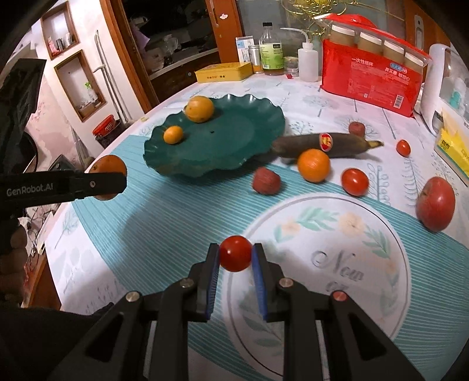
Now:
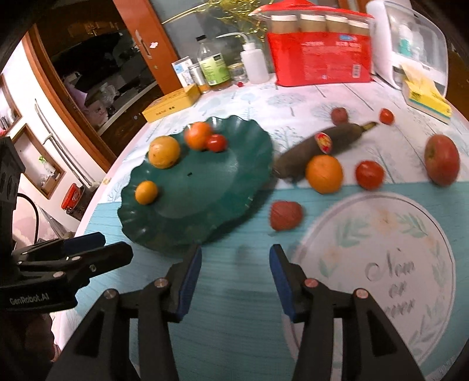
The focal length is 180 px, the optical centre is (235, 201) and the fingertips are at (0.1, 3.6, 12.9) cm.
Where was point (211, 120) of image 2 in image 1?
[248, 97]
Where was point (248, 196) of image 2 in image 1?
[244, 157]
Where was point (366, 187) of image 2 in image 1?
[348, 191]
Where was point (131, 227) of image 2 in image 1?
[151, 156]
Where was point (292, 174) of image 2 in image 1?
[285, 155]
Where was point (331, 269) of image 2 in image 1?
[283, 238]
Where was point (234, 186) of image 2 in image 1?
[240, 150]
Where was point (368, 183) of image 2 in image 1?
[350, 188]
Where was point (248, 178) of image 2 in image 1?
[252, 147]
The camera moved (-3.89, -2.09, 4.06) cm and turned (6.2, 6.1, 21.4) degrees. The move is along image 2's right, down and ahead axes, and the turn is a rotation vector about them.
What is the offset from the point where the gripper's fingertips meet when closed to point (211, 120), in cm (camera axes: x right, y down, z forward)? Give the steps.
In image 1: (248, 97)
Lens distortion: too large to triangulate
Depth ~ 29.6 cm
Right of the camera ~ -4.3 cm
Down from the camera ~ -14.5 cm
From the fingertips = (right, down, depth) - fingertips = (-4.3, -14.5, 29.6) - (0.1, 3.6, 12.9) = (-4.4, -18.1, 16.7) cm
Between the fingers? no
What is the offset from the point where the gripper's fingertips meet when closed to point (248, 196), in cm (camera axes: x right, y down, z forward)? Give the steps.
In image 1: (244, 157)
Lens distortion: small
Without the rotation = (244, 157) rotated by (-6.2, -6.1, -21.4) degrees = (212, 180)
Shift in x = 212 - 248 = -36 px
Pixels from centre = 212 - 235 = -23 px
Depth = (focal length * move right - pixels from centre * move ahead) / shift = (180 * (-3.89) - (-23) * 4.06) / (-36) = (-700.2 - (-93.38)) / (-36) = -606.82 / (-36) = 16.9 cm
Right of the camera = (x - centre x) * depth / focal length = (248 - 235) * 16.9 / 180 = 1.2 cm
Down from the camera = (y - centre y) * depth / focal length = (196 - 201) * 16.9 / 180 = -0.5 cm
From the fingertips = (right, down, depth) - fingertips = (1.2, -0.5, 16.9) - (0.1, 3.6, 12.9) = (1.1, -4.1, 4.0) cm
Between the fingers? no
